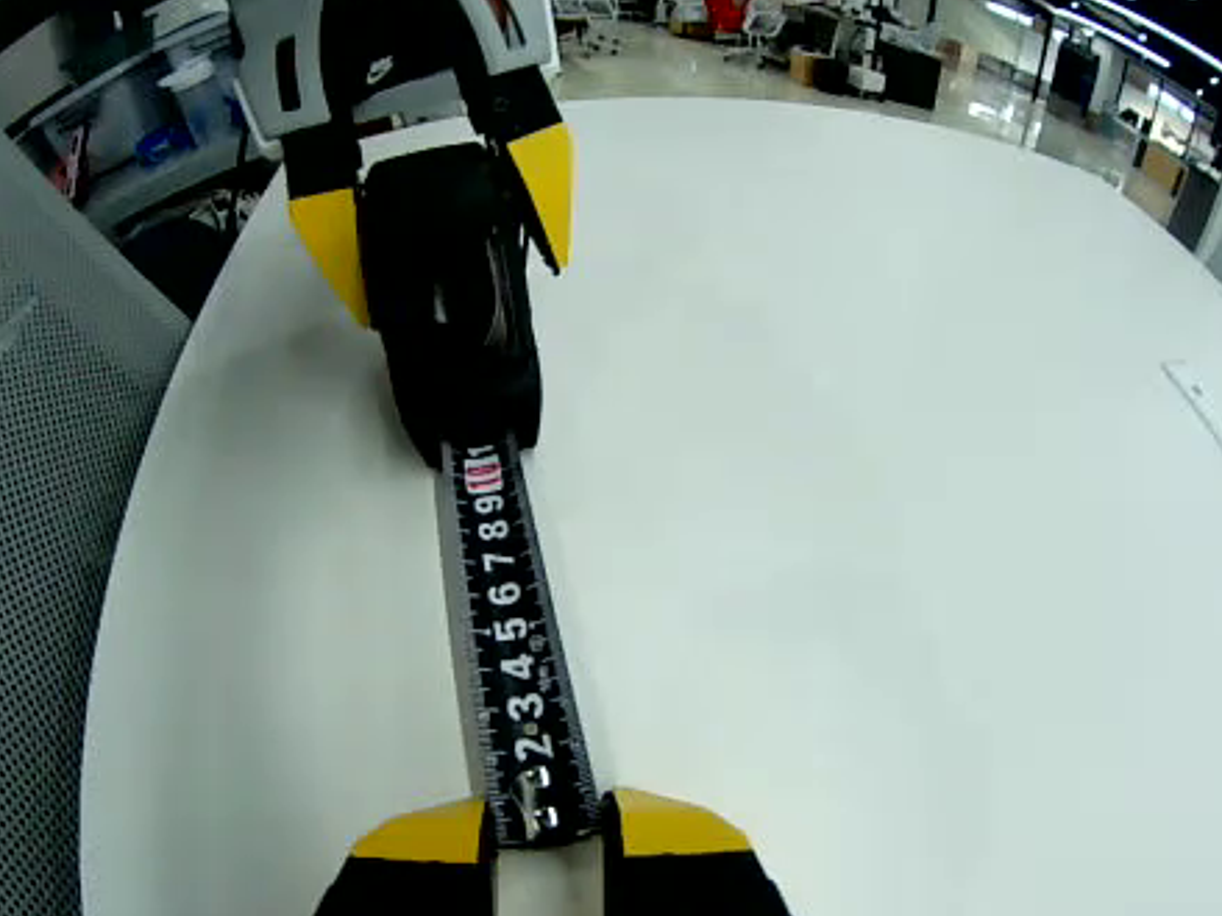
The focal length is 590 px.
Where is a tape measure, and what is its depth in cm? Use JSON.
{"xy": [519, 697], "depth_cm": 13.0}
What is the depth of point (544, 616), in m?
0.14
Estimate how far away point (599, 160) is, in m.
0.34
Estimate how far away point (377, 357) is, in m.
0.23
